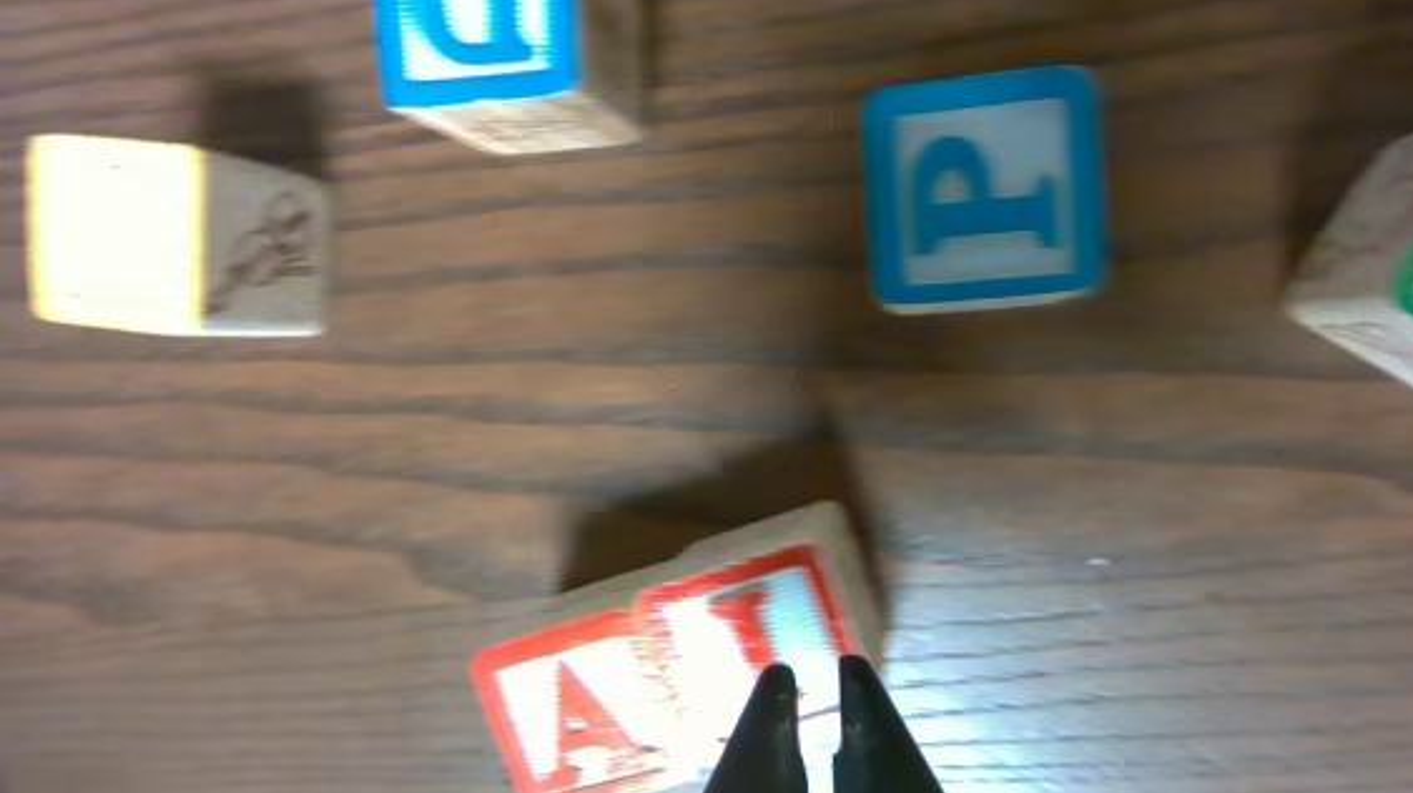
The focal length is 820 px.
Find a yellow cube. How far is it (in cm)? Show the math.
Location: (174, 234)
Endpoints: (171, 335), (182, 143)
Size in the image = √((182 − 171)² + (335 − 143)²) = 192 px
Physical size ≈ 3.0 cm
Distance from the camera = focal length × physical size / size in the image = 820 × 3.0 / 192 = 12.8 cm
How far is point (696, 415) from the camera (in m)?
0.15
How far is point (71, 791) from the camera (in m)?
0.18
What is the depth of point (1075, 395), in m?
0.14
